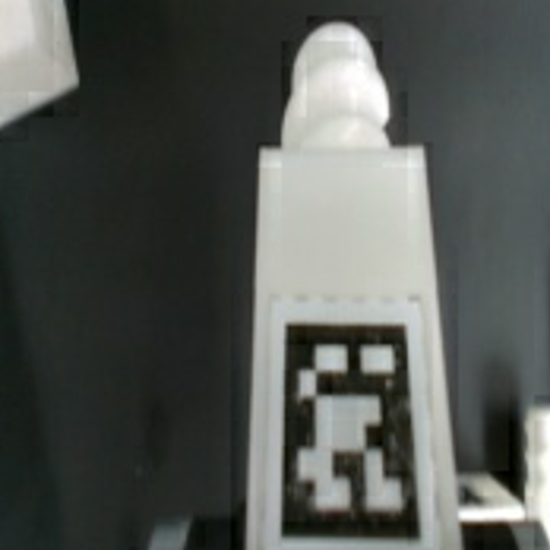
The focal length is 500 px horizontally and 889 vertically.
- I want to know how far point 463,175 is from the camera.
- Seen from the camera, point 463,175 lies at a depth of 18.4cm.
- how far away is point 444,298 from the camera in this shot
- Measured from the camera, point 444,298 is 18.4cm away.
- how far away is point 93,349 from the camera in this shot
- The camera sees point 93,349 at a depth of 18.8cm.
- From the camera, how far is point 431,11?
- From the viewpoint of this photo, point 431,11 is 18.6cm away.
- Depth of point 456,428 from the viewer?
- The picture puts point 456,428 at a depth of 18.3cm.
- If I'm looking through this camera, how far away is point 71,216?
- The depth of point 71,216 is 18.9cm.
